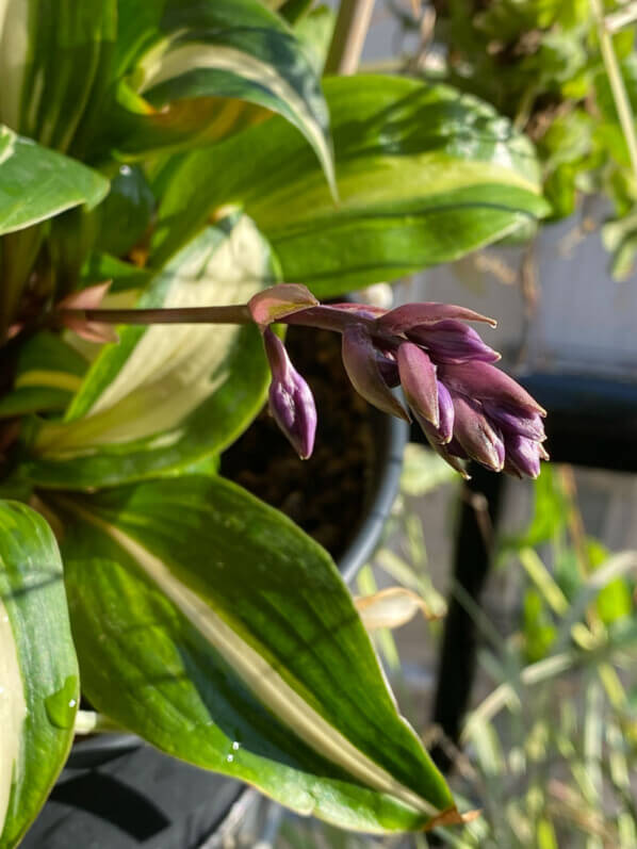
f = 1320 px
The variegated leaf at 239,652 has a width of 8 cm.
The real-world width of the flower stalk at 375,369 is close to 4 cm.
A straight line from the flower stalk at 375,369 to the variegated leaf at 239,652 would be 14 cm long.
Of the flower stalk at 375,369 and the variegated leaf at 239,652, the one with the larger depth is the variegated leaf.
